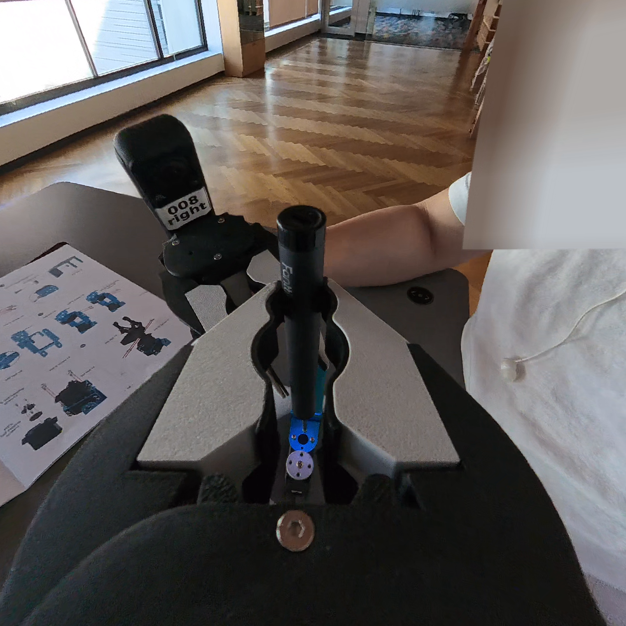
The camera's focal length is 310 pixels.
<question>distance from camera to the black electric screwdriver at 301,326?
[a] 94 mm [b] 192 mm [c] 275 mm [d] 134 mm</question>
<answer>d</answer>
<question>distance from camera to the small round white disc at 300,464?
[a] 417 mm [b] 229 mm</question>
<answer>b</answer>
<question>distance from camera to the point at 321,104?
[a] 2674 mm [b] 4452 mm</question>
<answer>b</answer>
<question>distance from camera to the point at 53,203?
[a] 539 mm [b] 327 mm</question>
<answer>a</answer>
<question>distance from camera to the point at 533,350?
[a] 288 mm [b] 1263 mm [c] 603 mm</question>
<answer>a</answer>
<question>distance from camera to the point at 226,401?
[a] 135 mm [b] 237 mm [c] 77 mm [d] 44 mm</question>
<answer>c</answer>
